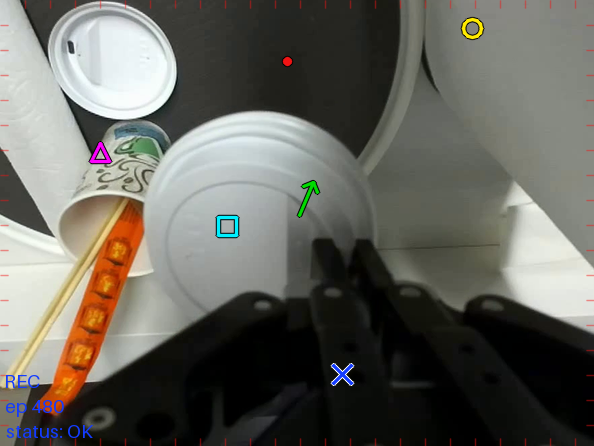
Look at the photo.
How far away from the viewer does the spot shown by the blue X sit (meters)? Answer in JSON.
{"value_m": 0.091}
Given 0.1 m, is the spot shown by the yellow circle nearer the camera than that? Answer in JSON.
{"value": false}
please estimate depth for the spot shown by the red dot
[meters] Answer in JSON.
{"value_m": 0.391}
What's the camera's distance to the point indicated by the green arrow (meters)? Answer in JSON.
{"value_m": 0.167}
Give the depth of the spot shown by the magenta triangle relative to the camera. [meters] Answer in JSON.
{"value_m": 0.375}
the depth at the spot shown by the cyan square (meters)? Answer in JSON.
{"value_m": 0.176}
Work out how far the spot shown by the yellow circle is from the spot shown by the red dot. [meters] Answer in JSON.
{"value_m": 0.145}
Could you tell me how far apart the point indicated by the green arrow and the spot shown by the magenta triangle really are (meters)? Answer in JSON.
{"value_m": 0.265}
